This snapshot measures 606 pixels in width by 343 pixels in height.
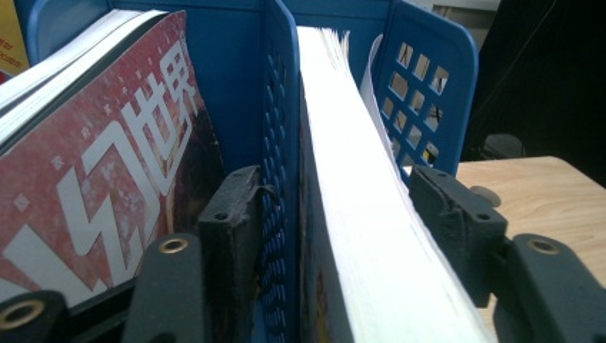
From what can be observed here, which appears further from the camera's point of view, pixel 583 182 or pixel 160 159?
pixel 583 182

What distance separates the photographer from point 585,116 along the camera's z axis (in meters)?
1.257

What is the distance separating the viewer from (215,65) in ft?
0.617

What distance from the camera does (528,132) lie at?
1.523 metres

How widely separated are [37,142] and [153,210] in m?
0.052

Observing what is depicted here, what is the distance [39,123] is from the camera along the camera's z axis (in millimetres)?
68

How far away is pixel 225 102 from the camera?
20.4 cm

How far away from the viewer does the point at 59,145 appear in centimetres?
7.3

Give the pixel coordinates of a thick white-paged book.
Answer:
(358, 199)

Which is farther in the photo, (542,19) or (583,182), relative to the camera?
(542,19)

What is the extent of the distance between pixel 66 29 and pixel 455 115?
16.8 cm

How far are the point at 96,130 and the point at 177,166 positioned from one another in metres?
0.056

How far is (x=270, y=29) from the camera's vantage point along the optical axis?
0.539 feet

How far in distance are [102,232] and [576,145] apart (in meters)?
1.715

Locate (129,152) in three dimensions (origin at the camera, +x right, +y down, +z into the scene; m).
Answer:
(-0.058, -0.006, 0.102)

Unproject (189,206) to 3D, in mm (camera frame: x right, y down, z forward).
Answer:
(-56, 18, 153)

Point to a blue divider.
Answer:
[276,143]

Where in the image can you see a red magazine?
(107, 165)

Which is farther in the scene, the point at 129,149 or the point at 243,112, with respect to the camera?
the point at 243,112

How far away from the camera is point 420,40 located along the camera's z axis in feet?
0.569
